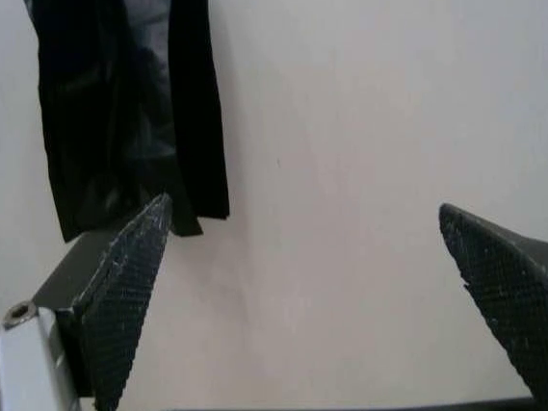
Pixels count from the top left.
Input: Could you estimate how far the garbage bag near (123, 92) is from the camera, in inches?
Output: Looks like 16.0 in.
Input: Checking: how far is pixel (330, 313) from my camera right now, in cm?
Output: 55.0 cm.
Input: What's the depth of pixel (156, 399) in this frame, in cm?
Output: 59.4 cm or so.
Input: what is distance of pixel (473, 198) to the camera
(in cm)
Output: Depth: 50.6 cm.
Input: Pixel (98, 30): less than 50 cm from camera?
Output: yes
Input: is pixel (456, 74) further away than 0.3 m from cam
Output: yes
